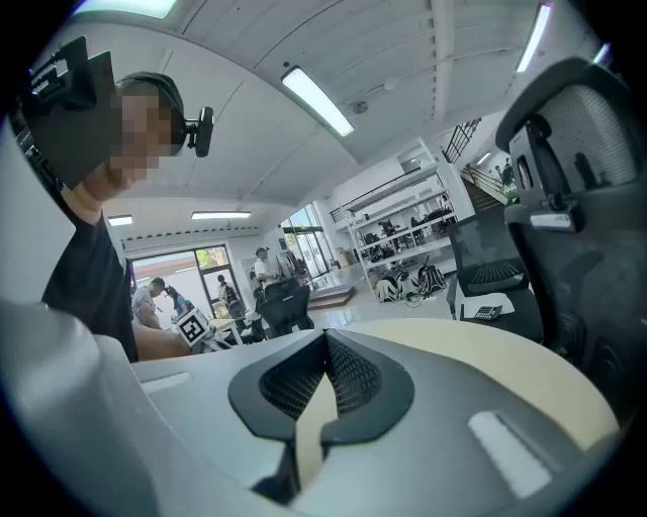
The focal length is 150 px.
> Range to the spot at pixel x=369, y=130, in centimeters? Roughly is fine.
221 cm.
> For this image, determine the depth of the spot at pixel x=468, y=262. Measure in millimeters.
780 mm.
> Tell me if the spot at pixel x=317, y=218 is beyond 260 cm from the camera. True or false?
True.
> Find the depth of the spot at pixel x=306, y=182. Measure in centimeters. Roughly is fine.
333 cm.
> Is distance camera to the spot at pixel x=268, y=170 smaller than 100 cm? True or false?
False.
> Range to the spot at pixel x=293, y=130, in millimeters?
1766 mm.
